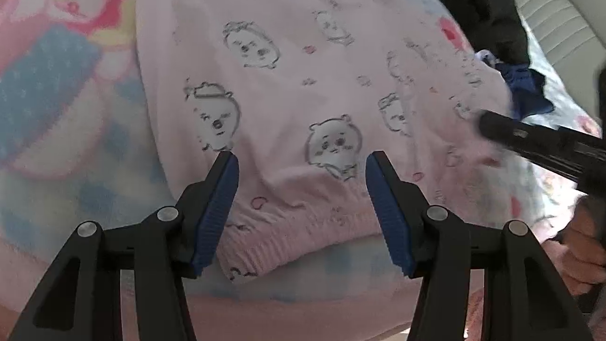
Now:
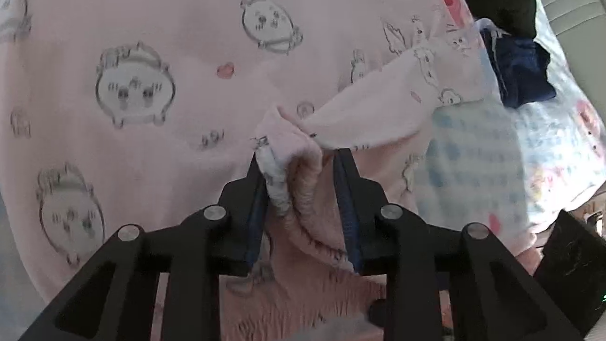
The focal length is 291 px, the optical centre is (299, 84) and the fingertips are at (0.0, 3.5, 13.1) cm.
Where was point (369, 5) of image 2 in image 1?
[393, 28]
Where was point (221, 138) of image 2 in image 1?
[315, 83]
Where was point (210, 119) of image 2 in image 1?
[305, 73]
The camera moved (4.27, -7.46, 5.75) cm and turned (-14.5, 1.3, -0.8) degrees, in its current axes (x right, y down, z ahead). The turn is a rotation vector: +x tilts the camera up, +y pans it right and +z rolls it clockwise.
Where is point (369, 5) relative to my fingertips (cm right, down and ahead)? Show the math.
In image 1: (393, 28)
Lens distortion: small
Corrected for the turn = (393, 28) rotated by (14.5, -1.3, 0.8) degrees = (395, -52)
Disparity in y = -52 - 5 = -57 px
Pixels from centre = -52 - 84 = -136 px
Depth = (focal length · move down - pixels from centre · move ahead) / disparity = (291 · (-7.46) - (-136) · 5.75) / (-57) = (-2170.86 - (-782)) / (-57) = -1388.86 / (-57) = 24.4 cm
Right of the camera ≈ 6.1 cm
Down from the camera ≈ -6.9 cm
Offset = (right, down, depth) - fingertips = (6.1, -6.9, 24.4) - (0.0, 3.5, 13.1) = (6.1, -10.4, 11.3) cm
Between the fingers? no
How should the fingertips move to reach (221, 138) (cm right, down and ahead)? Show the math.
In image 1: (315, 83)
Lens distortion: small
Corrected for the turn = (315, 83) rotated by (14.5, -1.3, 0.8) degrees = (309, 8)
Disparity in y = 8 - 138 = -130 px
Pixels from centre = 8 - 84 = -76 px
Depth = (focal length · move down - pixels from centre · move ahead) / disparity = (291 · (-7.46) - (-76) · 5.75) / (-130) = (-2170.86 - (-437)) / (-130) = -1733.86 / (-130) = 13.3 cm
Right of the camera ≈ -3.7 cm
Down from the camera ≈ 2.6 cm
Offset = (right, down, depth) - fingertips = (-3.7, 2.6, 13.3) - (0.0, 3.5, 13.1) = (-3.7, -0.9, 0.2) cm
Between the fingers? maybe
